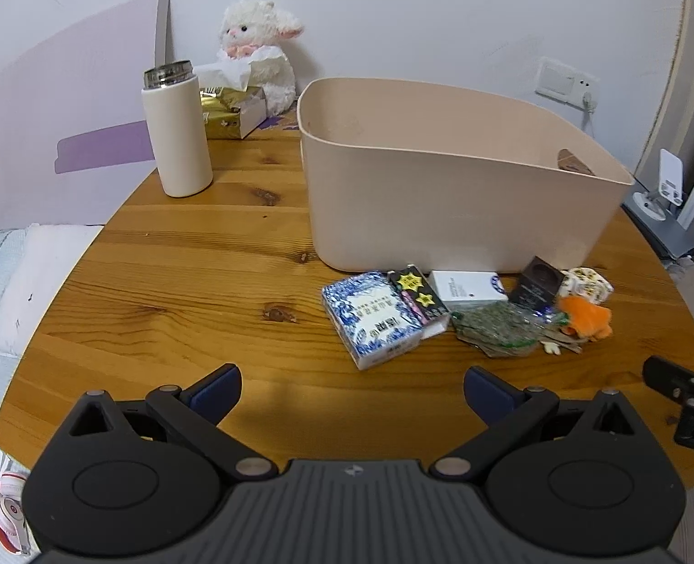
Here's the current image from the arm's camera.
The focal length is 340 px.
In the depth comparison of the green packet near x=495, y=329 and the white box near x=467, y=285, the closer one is the green packet.
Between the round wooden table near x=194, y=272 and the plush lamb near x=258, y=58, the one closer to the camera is the round wooden table.
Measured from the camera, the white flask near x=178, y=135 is 30.0 centimeters away.
